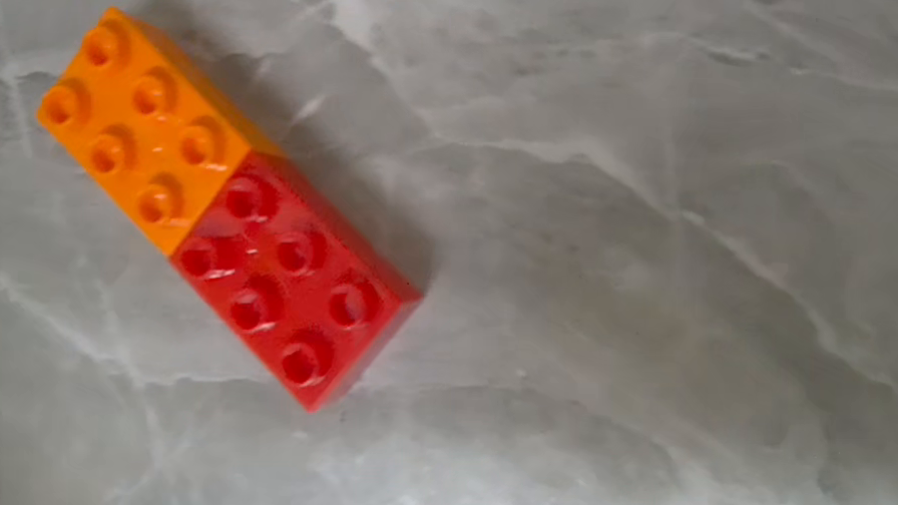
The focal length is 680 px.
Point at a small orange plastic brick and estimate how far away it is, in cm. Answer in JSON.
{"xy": [138, 113], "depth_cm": 15.4}
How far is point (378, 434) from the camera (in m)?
0.169
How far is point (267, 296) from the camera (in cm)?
15.0
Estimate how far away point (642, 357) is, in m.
0.156
